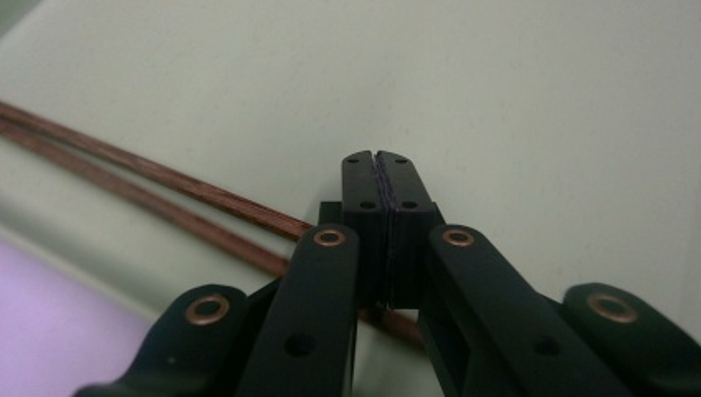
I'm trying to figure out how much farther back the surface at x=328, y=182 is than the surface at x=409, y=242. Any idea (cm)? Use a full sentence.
The difference in camera distance, the surface at x=328, y=182 minus the surface at x=409, y=242, is 3.3 cm.
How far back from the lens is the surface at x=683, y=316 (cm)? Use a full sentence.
The distance from the camera to the surface at x=683, y=316 is 10.1 cm.
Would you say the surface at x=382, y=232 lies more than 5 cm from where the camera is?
yes
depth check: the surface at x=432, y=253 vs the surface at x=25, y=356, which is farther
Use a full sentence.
Of the surface at x=432, y=253 and the surface at x=25, y=356, the one with the larger depth is the surface at x=25, y=356.
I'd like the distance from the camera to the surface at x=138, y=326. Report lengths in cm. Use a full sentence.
Along the camera's viewing axis, the surface at x=138, y=326 is 10.1 cm out.
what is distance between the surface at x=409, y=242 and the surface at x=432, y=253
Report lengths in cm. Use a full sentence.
A string stretched from the surface at x=409, y=242 to the surface at x=432, y=253 would measure 0.8 cm.
